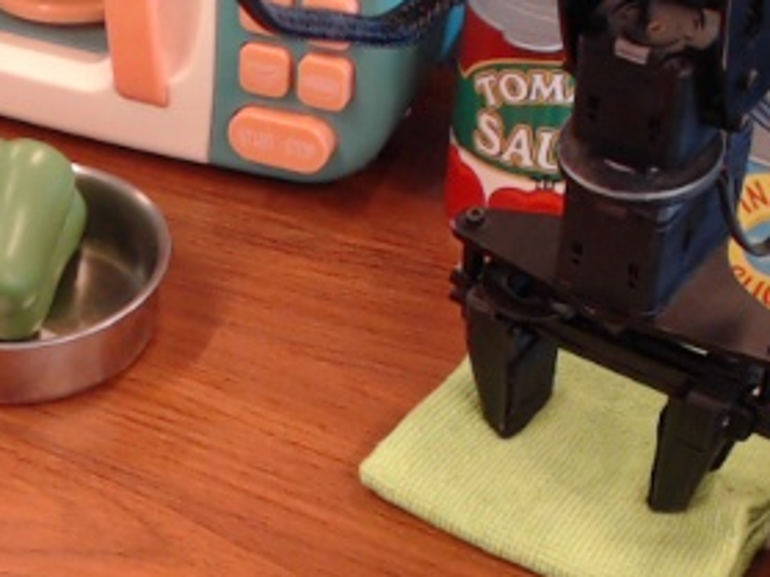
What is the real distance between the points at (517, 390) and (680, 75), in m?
0.130
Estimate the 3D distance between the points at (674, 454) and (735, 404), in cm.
2.6
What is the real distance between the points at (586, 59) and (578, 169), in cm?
2.8
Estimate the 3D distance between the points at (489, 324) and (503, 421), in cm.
3.8
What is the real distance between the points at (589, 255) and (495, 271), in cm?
4.1
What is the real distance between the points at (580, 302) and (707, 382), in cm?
3.9
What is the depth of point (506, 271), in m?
0.472
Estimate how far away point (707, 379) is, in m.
0.441
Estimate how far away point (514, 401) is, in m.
0.497
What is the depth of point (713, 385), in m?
0.440
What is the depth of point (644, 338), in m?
0.459
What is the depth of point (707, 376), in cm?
44.2
